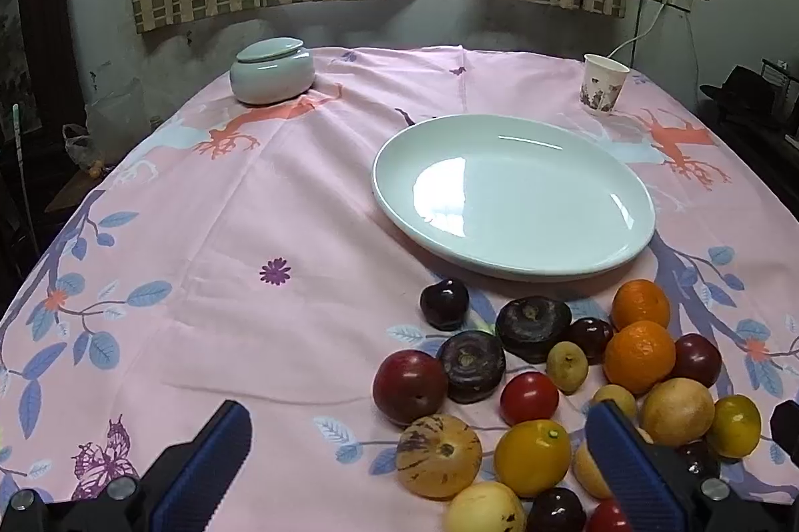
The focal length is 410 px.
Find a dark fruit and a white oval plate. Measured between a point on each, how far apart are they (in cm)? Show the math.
Dark fruit: at (474, 360), depth ≈ 23.0 cm
White oval plate: at (507, 197), depth ≈ 36.6 cm
Difference across the image ≈ 13.3 cm
Depth difference = 36.6 - 23.0 = 13.6 cm
Straight-line distance = sqrt(difference across the image^2 + depth difference^2) = sqrt(13.3^2 + 13.6^2) = 19.0 cm
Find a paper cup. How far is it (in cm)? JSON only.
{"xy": [603, 77], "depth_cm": 49.1}
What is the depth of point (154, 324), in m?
0.262
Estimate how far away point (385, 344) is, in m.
0.259
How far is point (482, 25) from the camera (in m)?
1.065
